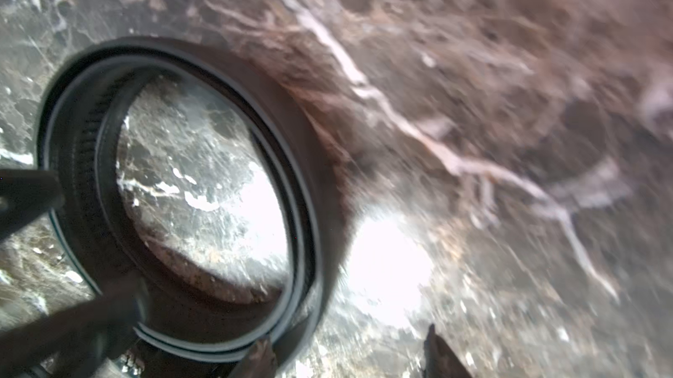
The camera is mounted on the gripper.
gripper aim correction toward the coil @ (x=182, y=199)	9.7 cm to the left / 0.8 cm up
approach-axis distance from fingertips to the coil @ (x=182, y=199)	8.2 cm
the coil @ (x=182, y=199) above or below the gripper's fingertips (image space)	above
